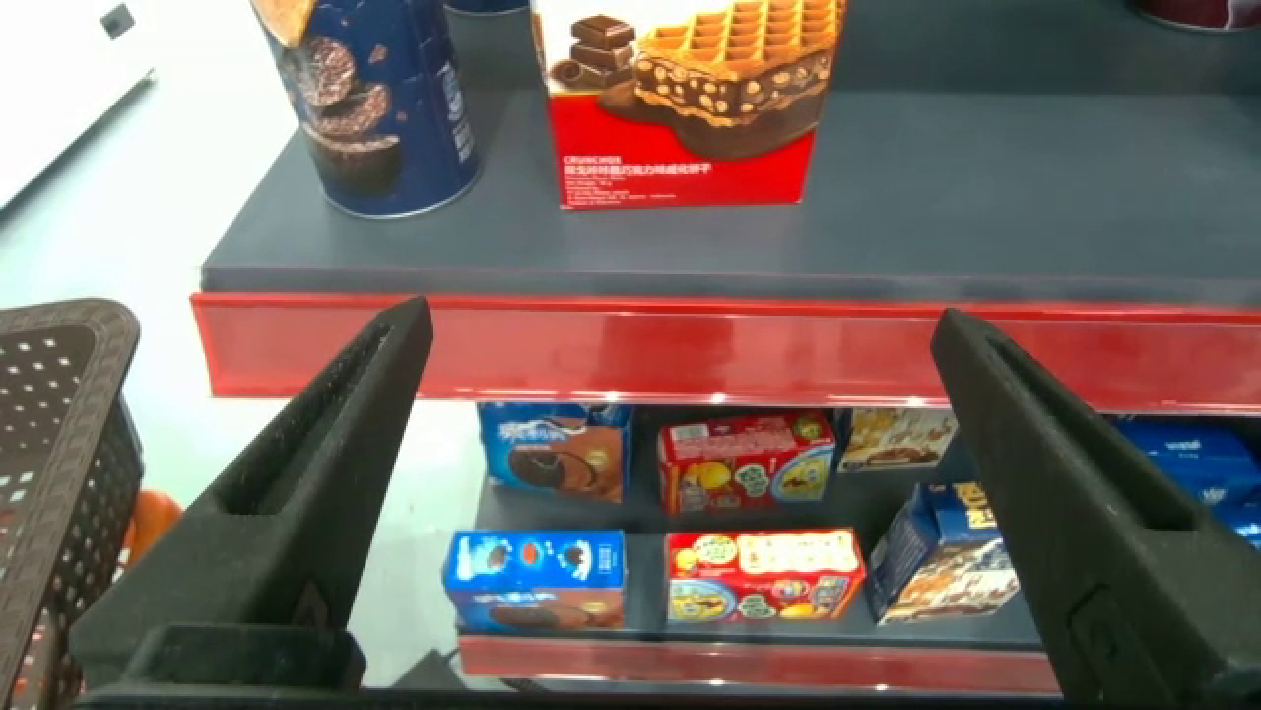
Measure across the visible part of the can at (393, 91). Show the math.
True span ≈ 5.9 cm
Opposite edges: (297, 116), (456, 76)
Span in the image = √((456 - 297)² + (116 - 76)²) = 164 px
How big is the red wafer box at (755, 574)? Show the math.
True span ≈ 14.7 cm
Opposite edges: (671, 577), (864, 572)
Span in the image = √((864 - 671)² + (577 - 572)²) = 193 px
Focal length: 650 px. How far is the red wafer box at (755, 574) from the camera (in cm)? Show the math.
Distance = focal length · true span / span in the image = 650 · 14.7 / 193 = 49.5 cm
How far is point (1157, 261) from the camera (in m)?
0.233
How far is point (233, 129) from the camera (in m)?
2.103
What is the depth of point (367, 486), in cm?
10.0
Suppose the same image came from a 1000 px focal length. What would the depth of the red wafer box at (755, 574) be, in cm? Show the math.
Distance = focal length · true span / span in the image = 1000 · 14.7 / 193 = 76.2 cm
